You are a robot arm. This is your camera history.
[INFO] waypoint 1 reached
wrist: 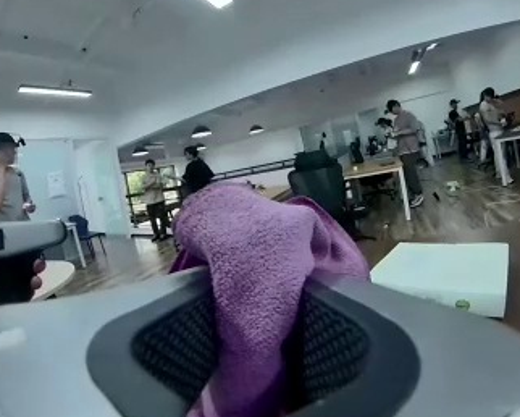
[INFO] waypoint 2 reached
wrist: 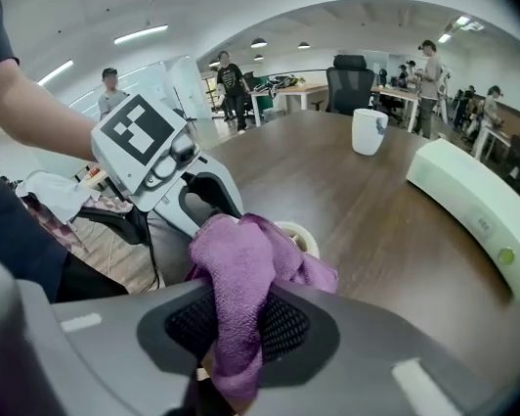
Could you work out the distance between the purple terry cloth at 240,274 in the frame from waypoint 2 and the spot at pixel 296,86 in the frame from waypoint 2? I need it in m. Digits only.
2.52
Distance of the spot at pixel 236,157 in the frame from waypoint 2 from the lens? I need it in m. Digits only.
0.39
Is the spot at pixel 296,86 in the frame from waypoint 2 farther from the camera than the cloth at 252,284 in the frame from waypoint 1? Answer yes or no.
yes
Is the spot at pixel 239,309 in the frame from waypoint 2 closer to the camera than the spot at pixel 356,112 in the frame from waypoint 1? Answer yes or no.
yes
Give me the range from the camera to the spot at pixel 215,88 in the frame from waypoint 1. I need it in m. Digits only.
3.54
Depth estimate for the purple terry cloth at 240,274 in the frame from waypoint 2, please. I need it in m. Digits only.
0.08
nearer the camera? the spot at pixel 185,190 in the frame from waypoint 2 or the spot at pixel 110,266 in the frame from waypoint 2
spot at pixel 185,190 in the frame from waypoint 2
